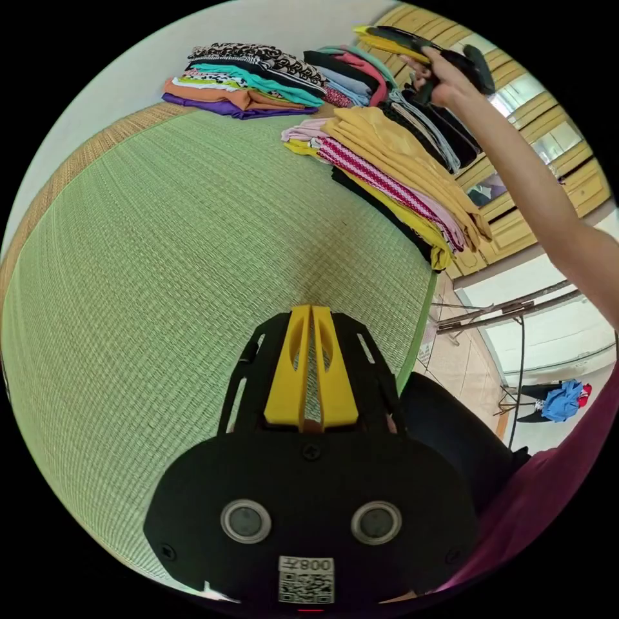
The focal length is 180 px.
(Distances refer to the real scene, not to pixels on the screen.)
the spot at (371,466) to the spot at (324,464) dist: 1.5cm
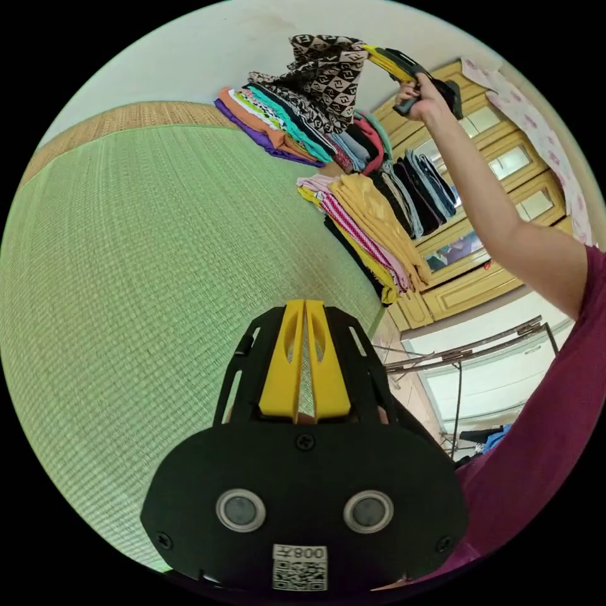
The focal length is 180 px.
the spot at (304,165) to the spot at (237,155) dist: 31.8cm
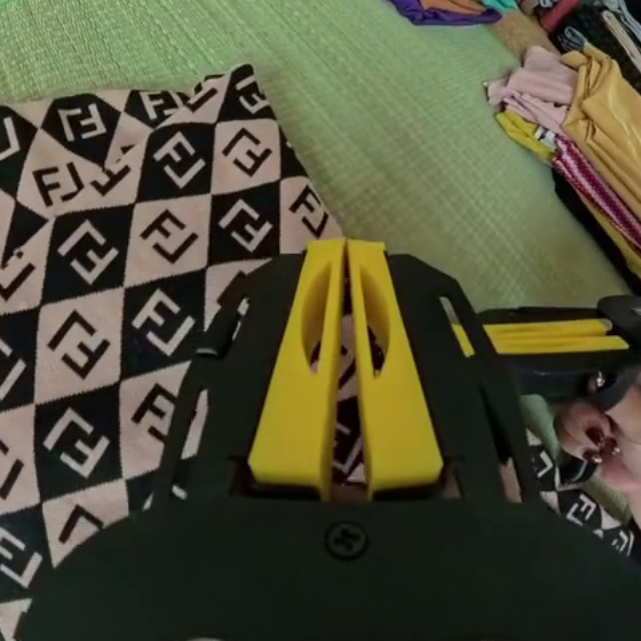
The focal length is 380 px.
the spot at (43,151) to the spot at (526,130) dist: 51.2cm
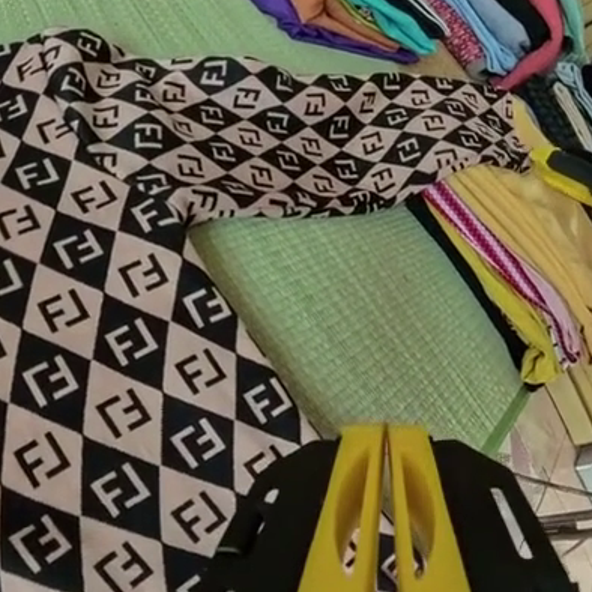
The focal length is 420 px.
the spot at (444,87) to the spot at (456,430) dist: 42.4cm
